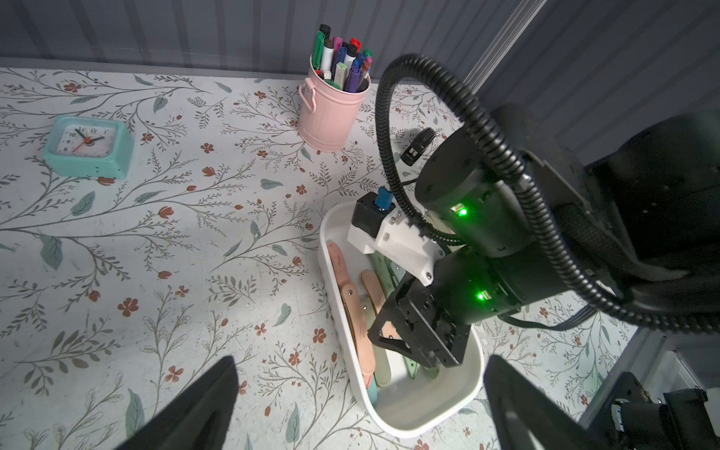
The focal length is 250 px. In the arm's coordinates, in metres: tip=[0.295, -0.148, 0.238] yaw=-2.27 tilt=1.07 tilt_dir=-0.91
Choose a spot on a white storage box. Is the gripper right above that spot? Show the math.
White storage box: pixel (418, 402)
Going straight down, the gripper lands at: (285, 385)
Gap right in the picture ≈ 0.150 m
Gap up in the picture ≈ -0.015 m
Picture right, in the arm's axes = (cos(yaw), sin(yaw)) = (cos(-2.27), sin(-2.27)) = (-0.644, -0.765)
Picture up, in the arm's axes = (-sin(yaw), cos(yaw)) = (0.765, -0.644)
Move = gap right × picture right + gap up × picture up = 0.150 × (-0.644, -0.765) + (-0.015) × (0.765, -0.644) = (-0.108, -0.105) m
Target = tip + move = (0.295, -0.148) + (-0.108, -0.105) = (0.187, -0.253) m
Distance to move = √((-0.108)² + (-0.105)²) = 0.151 m
Lined up (within 0.02 m)? 0.151 ≥ 0.02, so no
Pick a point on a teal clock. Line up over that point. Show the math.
Teal clock: pixel (88, 146)
Going straight down, the gripper lands at: (285, 385)
Gap right in the picture ≈ -0.253 m
Gap up in the picture ≈ 0.216 m
Picture right, in the arm's axes = (cos(yaw), sin(yaw)) = (cos(-2.27), sin(-2.27)) = (-0.644, -0.765)
Picture up, in the arm's axes = (-sin(yaw), cos(yaw)) = (0.765, -0.644)
Move = gap right × picture right + gap up × picture up = -0.253 × (-0.644, -0.765) + 0.216 × (0.765, -0.644) = (0.328, 0.054) m
Target = tip + move = (0.295, -0.148) + (0.328, 0.054) = (0.623, -0.094) m
Distance to move = √(0.328² + 0.054²) = 0.332 m
Lined up before the move (within 0.02 m)? 0.332 ≥ 0.02, so no
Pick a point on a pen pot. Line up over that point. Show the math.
Pen pot: pixel (331, 107)
Going straight down, the gripper lands at: (285, 385)
Gap right in the picture ≈ 0.005 m
Gap up in the picture ≈ 0.328 m
Picture right, in the arm's axes = (cos(yaw), sin(yaw)) = (cos(-2.27), sin(-2.27)) = (-0.644, -0.765)
Picture up, in the arm's axes = (-sin(yaw), cos(yaw)) = (0.765, -0.644)
Move = gap right × picture right + gap up × picture up = 0.005 × (-0.644, -0.765) + 0.328 × (0.765, -0.644) = (0.248, -0.215) m
Target = tip + move = (0.295, -0.148) + (0.248, -0.215) = (0.543, -0.363) m
Distance to move = √(0.248² + (-0.215)²) = 0.328 m
Lined up before the move (within 0.02 m)? 0.328 ≥ 0.02, so no
